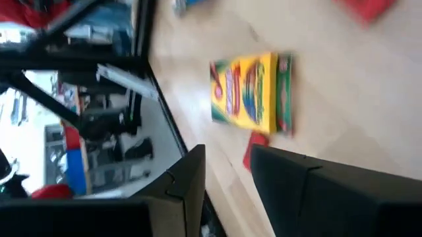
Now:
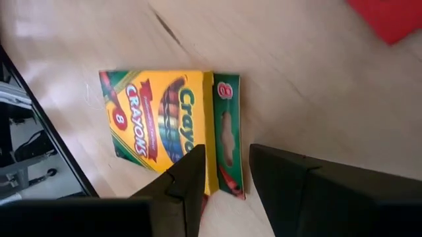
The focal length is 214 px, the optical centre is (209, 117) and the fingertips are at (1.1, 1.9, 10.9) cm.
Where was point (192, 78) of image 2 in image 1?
[264, 56]
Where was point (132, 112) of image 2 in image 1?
[226, 86]
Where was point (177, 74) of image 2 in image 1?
[255, 55]
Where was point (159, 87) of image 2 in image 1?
[245, 67]
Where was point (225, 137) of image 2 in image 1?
[282, 95]
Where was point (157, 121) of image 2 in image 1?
[242, 89]
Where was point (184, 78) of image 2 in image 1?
[259, 59]
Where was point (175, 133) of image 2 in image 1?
[251, 95]
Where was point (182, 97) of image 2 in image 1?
[257, 69]
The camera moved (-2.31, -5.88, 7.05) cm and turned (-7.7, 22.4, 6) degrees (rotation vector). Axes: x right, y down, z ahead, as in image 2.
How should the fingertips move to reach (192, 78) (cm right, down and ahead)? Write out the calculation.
In image 1: (264, 56)
Lens distortion: small
Corrected for the turn = (264, 56) rotated by (7.7, -22.4, -6) degrees = (171, 23)
Disparity in y = 23 − 78 = -55 px
Pixels from centre = 23 − 117 = -94 px
Depth = (focal length × move down − pixels from centre × move ahead) ÷ disparity = (214 × (-5.88) − (-94) × 7.05) ÷ (-55) = (-1258.32 − (-662.7)) ÷ (-55) = -595.62 ÷ (-55) = 10.8 cm
Right of the camera = (x − centre x) × depth ÷ focal length = (192 − 209) × 10.8 ÷ 214 = -0.9 cm
Down from the camera = (y − centre y) × depth ÷ focal length = (78 − 117) × 10.8 ÷ 214 = -2.0 cm
From the fingertips = (right, down, depth) − fingertips = (-0.9, -2.0, 10.8) − (1.1, 1.9, 10.9) = (-2.0, -3.9, -0.1) cm
Between the fingers? no
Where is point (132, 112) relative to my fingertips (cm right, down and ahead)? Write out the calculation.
In image 1: (226, 86)
Lens distortion: small
Corrected for the turn = (226, 86) rotated by (7.7, -22.4, -6) degrees = (134, 56)
Disparity in y = 56 − 112 = -56 px
Pixels from centre = 56 − 117 = -61 px
Depth = (focal length × move down − pixels from centre × move ahead) ÷ disparity = (214 × (-5.88) − (-61) × 7.05) ÷ (-56) = (-1258.32 − (-430.05)) ÷ (-56) = -828.27 ÷ (-56) = 14.8 cm
Right of the camera = (x − centre x) × depth ÷ focal length = (132 − 209) × 14.8 ÷ 214 = -5.3 cm
Down from the camera = (y − centre y) × depth ÷ focal length = (112 − 117) × 14.8 ÷ 214 = -0.3 cm
From the fingertips = (right, down, depth) − fingertips = (-5.3, -0.3, 14.8) − (1.1, 1.9, 10.9) = (-6.4, -2.2, 3.9) cm
Between the fingers? no
